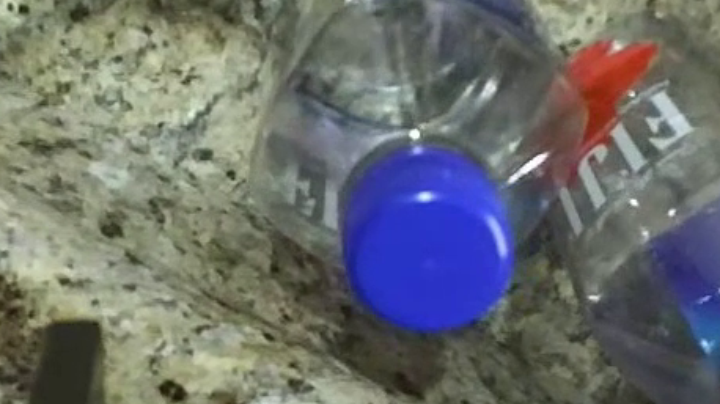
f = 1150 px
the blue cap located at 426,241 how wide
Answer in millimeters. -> 28
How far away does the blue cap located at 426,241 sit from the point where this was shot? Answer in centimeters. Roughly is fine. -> 20
